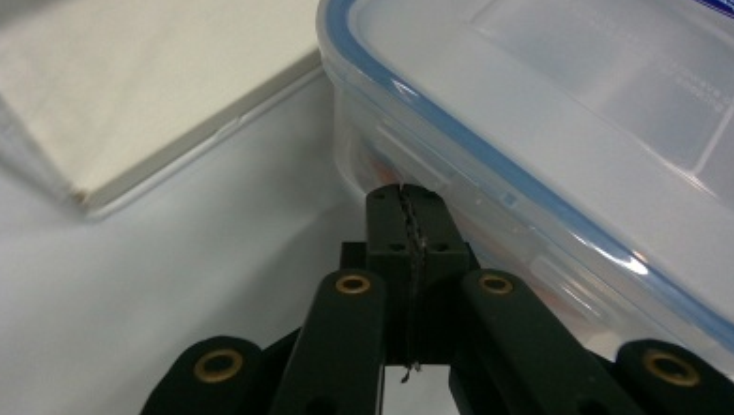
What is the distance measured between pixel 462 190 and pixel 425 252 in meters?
0.03

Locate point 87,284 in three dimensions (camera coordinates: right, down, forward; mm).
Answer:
(-88, 24, 127)

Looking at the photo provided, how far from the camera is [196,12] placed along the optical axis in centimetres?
15.8

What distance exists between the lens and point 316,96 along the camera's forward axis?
163 millimetres

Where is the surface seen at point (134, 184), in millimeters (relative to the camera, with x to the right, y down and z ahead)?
(-79, -8, 137)

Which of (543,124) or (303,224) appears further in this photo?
(543,124)

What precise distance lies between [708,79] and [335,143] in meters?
0.17

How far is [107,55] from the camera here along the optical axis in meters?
0.15

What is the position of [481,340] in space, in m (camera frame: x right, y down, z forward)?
(0.019, 0.022, 0.066)

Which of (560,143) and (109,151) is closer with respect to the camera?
(109,151)

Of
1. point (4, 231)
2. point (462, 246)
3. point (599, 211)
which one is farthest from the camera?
point (599, 211)

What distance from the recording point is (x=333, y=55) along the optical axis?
0.10 metres

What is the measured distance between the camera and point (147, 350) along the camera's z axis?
12.1 centimetres

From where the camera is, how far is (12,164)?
5.36 inches

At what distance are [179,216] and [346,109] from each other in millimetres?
70

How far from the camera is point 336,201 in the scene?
14.6 centimetres

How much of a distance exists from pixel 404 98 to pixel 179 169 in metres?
0.09

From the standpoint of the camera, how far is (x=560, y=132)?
0.549ft

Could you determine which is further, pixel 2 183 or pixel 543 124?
pixel 543 124

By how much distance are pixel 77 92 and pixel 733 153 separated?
0.841ft

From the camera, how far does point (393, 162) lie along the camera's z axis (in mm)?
115

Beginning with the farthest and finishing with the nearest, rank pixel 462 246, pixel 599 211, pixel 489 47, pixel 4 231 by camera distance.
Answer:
pixel 489 47 → pixel 599 211 → pixel 4 231 → pixel 462 246
